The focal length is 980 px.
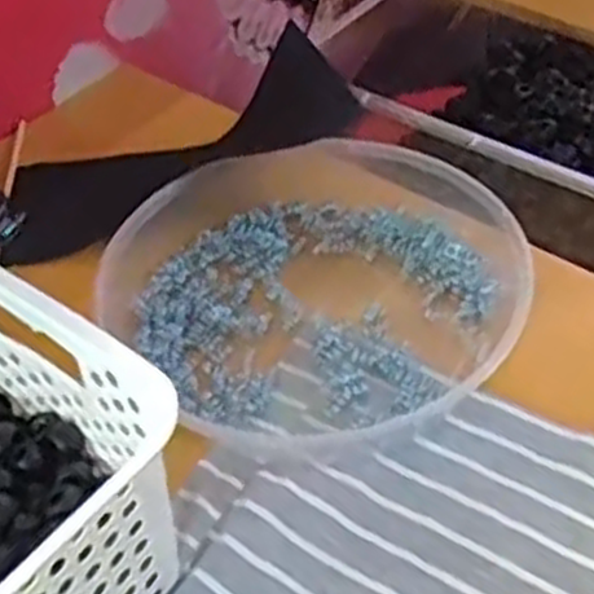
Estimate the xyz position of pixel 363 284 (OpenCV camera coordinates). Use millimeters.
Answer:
(38, -7, 562)

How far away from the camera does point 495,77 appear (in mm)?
766

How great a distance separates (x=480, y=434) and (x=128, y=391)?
0.612 ft

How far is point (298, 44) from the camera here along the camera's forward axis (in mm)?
616

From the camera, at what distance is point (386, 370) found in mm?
513

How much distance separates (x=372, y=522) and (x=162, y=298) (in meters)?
0.183

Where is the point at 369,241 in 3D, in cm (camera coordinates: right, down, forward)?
(4.3, -3.3, 58.6)

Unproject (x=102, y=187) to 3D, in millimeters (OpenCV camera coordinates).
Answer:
(-137, -78, 696)

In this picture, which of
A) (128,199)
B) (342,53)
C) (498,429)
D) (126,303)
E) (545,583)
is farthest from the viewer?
(342,53)

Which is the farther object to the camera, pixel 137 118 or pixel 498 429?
pixel 137 118

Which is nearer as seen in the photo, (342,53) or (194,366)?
(194,366)

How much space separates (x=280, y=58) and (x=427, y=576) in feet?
1.127

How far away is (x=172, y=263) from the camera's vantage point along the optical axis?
0.578 meters

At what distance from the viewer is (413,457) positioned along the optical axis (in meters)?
0.481

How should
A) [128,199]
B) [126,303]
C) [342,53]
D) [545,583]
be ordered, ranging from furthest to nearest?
[342,53] > [128,199] > [126,303] > [545,583]

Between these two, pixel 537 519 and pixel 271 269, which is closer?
pixel 537 519

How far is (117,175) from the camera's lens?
2.285 feet

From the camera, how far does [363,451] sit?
48.3cm

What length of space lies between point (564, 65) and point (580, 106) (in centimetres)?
8.3

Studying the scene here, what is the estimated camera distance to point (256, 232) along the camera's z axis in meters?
0.597

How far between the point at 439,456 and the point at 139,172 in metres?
0.329

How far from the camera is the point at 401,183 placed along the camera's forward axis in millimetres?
631

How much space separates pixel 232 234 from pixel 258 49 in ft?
1.053
